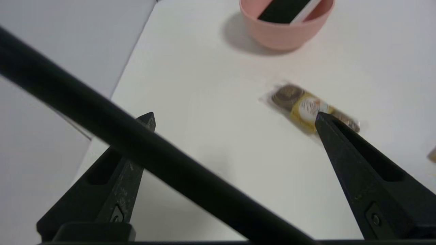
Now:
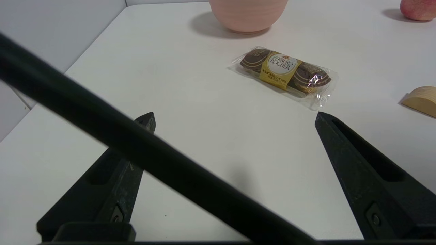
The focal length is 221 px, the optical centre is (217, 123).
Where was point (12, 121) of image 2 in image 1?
[80, 155]
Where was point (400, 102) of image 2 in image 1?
[428, 156]
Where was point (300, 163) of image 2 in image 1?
[318, 219]
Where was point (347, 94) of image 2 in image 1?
[375, 141]
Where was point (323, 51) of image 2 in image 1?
[359, 78]
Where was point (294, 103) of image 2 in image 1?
[320, 149]
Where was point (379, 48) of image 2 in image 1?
[425, 73]
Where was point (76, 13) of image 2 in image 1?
[114, 35]
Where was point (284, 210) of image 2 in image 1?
out of view
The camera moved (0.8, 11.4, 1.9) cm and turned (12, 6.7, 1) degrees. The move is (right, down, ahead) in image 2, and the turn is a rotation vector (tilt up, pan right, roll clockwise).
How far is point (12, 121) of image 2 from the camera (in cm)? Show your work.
Same point in image 1: (80, 155)
Lens distortion: small
Corrected for the turn = (80, 155) rotated by (-12, -6.7, -1) degrees = (32, 213)
Parallax in y = 213 - 121 = 92 px
Pixels from centre = 213 - 123 = 90 px
Depth = (focal length * move down - pixels from centre * move ahead) / parallax = (221 * 11.4 - 90 * 1.9) / 92 = (2519.4 - 171) / 92 = 2348.4 / 92 = 25.5 cm
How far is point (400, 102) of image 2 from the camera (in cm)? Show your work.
Same point in image 1: (428, 156)
Lens distortion: small
Corrected for the turn = (428, 156) rotated by (-12, -6.7, -1) degrees = (393, 196)
Parallax in y = 196 - 102 = 94 px
Pixels from centre = 196 - 123 = 73 px
Depth = (focal length * move down - pixels from centre * move ahead) / parallax = (221 * 11.4 - 73 * 1.9) / 94 = (2519.4 - 138.7) / 94 = 2380.7 / 94 = 25.3 cm
